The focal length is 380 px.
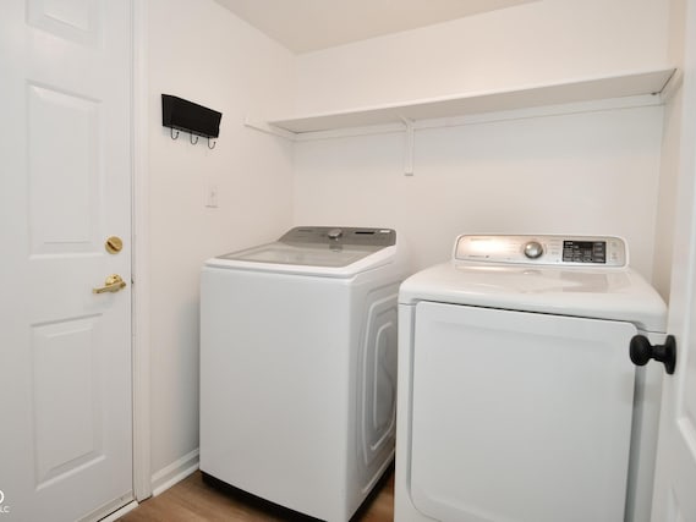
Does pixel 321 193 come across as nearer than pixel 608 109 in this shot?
No

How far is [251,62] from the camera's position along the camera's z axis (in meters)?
2.17

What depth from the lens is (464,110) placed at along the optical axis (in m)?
1.96

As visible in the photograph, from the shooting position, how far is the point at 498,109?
76.2 inches

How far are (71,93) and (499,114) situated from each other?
186 cm

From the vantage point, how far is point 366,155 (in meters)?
2.34

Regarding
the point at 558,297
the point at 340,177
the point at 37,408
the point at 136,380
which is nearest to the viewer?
the point at 558,297

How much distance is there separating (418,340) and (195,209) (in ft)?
4.08

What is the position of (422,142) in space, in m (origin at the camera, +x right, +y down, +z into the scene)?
(0.42, -0.67, 2.17)

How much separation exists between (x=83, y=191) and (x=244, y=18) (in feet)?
4.28

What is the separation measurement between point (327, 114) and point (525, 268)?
4.24ft

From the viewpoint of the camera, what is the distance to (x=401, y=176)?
2241mm

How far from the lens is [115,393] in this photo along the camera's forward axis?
1566 millimetres

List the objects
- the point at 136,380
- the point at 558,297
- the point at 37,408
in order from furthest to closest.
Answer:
the point at 136,380 > the point at 37,408 > the point at 558,297

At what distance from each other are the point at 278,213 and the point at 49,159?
1262 millimetres

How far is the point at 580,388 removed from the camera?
1.04 m

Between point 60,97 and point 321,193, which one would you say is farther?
point 321,193

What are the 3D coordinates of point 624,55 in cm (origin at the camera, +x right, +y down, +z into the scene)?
(123, -92, 172)

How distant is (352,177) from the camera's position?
2.39 meters

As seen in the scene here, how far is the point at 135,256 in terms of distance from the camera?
1600 millimetres

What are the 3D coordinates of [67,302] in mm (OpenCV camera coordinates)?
(-1024, 152, 1406)

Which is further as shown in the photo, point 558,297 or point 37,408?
point 37,408

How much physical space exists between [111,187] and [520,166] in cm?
186
